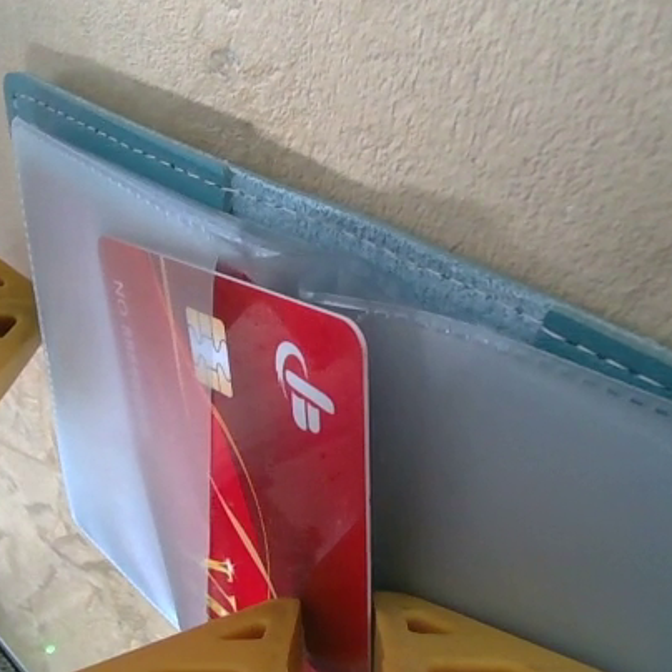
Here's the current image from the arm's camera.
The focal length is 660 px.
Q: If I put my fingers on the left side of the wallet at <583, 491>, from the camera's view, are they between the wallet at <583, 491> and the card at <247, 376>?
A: Yes
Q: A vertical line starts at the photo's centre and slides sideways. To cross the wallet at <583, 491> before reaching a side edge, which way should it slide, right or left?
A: Right
